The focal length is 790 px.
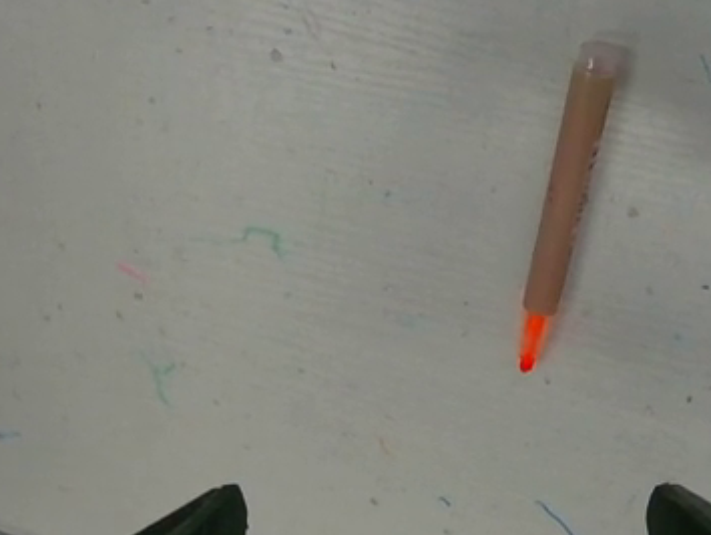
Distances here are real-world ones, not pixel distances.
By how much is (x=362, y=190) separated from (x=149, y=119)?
2.86 inches

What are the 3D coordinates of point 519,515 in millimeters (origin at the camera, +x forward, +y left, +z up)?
(296, -63, -96)

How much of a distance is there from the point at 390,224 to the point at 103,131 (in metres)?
0.10

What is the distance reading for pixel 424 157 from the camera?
0.23 metres

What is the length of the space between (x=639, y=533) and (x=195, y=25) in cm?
23.0

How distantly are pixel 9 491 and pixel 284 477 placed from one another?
169 millimetres

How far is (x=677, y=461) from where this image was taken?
0.839 feet

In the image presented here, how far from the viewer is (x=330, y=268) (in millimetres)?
268

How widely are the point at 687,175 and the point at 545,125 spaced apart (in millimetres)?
41

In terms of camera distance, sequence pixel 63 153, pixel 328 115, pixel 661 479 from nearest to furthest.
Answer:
1. pixel 328 115
2. pixel 661 479
3. pixel 63 153

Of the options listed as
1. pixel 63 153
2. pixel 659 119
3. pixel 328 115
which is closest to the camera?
pixel 659 119

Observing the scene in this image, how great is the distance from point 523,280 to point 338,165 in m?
0.07

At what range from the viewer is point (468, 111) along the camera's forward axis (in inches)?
8.77

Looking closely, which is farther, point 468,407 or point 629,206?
point 468,407

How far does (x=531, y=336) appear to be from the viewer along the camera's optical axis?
248mm

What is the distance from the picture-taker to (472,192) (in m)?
0.23

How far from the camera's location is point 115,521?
396 millimetres

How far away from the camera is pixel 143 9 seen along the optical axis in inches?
9.64

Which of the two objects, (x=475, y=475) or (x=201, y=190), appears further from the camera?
(x=475, y=475)

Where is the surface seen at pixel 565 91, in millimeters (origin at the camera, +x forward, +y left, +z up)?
(210, -56, 47)

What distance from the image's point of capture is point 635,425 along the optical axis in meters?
0.26

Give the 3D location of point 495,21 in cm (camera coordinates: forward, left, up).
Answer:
(20.8, -3.7, 6.4)

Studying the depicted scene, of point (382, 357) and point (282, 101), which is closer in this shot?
point (282, 101)
